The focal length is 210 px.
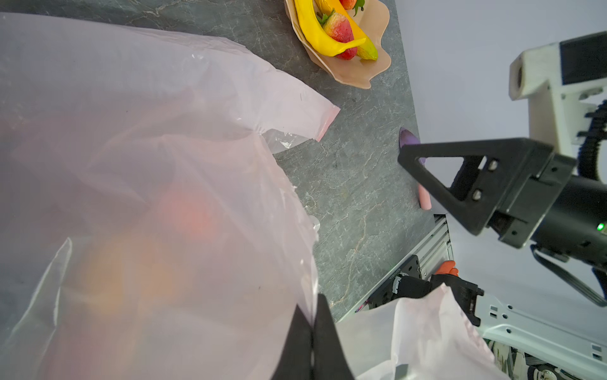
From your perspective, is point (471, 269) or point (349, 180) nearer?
point (349, 180)

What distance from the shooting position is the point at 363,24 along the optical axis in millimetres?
418

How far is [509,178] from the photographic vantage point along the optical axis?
0.137 m

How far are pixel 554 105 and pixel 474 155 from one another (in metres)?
0.061

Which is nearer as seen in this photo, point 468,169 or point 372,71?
point 468,169

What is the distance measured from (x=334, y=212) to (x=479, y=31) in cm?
52.7

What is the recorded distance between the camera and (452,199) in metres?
0.155

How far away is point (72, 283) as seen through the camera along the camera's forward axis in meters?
0.185

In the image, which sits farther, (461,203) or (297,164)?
(297,164)

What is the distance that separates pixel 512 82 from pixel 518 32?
1.517 feet

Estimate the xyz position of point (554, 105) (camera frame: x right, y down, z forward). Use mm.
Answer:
(174, -53, 147)

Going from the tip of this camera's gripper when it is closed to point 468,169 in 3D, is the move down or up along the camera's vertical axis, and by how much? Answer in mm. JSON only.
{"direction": "up", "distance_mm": 63}

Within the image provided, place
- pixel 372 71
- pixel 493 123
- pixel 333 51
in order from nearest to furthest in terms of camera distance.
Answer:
pixel 333 51 → pixel 372 71 → pixel 493 123

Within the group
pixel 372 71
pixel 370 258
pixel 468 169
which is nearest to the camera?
pixel 468 169

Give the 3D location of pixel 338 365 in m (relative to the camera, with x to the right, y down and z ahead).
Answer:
(0.010, 0.048, 0.061)

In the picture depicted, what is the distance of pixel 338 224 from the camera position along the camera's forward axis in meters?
0.392

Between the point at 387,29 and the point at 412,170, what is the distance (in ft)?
1.802

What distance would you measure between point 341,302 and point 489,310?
0.746ft

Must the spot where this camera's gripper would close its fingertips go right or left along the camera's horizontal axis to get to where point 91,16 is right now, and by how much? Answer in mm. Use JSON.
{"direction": "left", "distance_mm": 209}

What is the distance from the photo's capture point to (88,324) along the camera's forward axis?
18.8 cm

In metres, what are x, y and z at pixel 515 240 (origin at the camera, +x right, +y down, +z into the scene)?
(0.145, 0.034, 0.146)

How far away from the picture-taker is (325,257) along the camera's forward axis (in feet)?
1.209

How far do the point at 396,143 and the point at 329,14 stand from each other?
31.6cm

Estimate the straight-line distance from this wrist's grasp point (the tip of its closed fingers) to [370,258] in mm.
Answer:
381

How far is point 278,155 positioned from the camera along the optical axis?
323 millimetres

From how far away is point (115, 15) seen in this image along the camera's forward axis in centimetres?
21.9

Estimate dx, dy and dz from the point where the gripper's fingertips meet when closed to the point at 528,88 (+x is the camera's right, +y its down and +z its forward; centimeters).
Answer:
(16.6, -11.9, 6.2)
